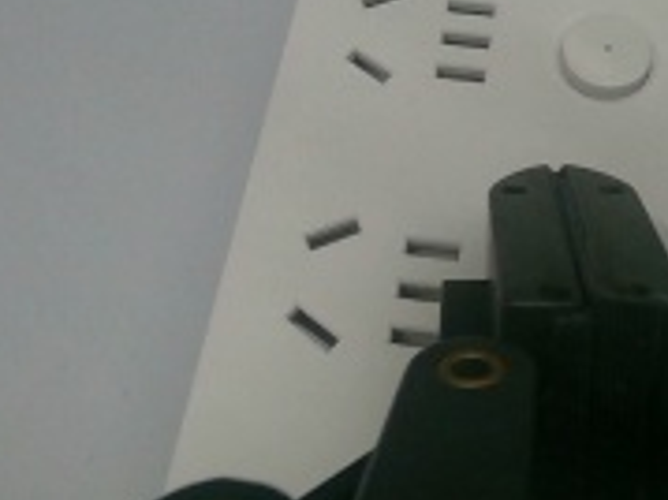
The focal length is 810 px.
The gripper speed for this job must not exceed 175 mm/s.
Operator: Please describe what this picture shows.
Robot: A black robotic gripper is positioned over a white panel with socket-like slots and a round raised feature, which lies on a plain grey surface.
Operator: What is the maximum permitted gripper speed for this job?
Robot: 175 mm/s
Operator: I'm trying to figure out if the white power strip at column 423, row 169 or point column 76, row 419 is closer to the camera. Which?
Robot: Should be the white power strip at column 423, row 169.
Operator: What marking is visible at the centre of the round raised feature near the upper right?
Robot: There is a small dark dot at its centre.
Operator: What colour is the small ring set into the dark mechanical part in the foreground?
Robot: Brass or gold-coloured
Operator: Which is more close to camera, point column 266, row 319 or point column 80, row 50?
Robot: Point column 266, row 319, by the look of it.
